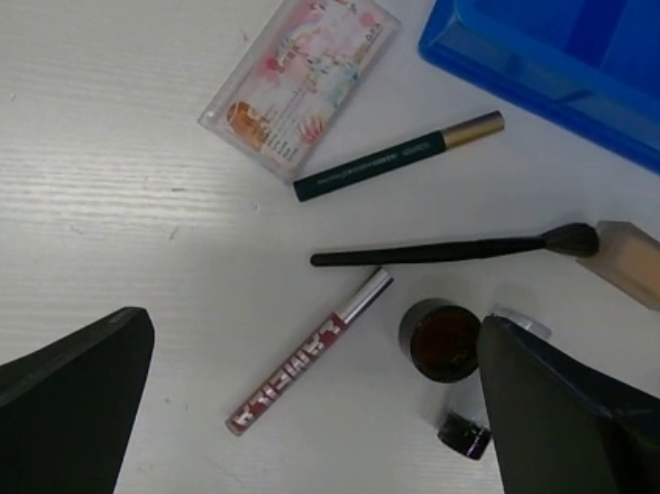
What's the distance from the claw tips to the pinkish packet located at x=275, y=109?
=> Approx. 22.1 cm.
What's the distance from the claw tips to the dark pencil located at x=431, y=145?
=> Approx. 23.4 cm.
